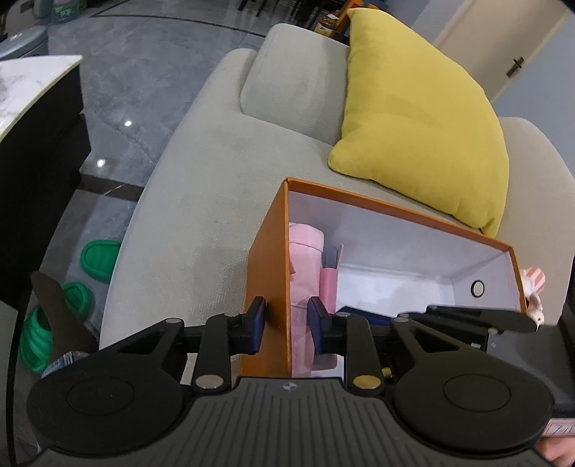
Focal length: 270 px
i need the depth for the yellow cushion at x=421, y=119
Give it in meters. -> Roughly 0.339 m from the viewpoint.
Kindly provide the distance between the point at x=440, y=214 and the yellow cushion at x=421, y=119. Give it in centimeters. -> Roughly 16.4 cm in a straight line.
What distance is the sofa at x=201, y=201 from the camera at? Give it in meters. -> Roughly 0.287 m from the viewpoint.
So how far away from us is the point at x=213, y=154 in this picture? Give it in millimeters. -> The camera is 323 mm from the point at x=213, y=154.
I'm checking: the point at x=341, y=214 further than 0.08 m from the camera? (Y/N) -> Y
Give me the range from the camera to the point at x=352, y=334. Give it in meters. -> 0.087 m.
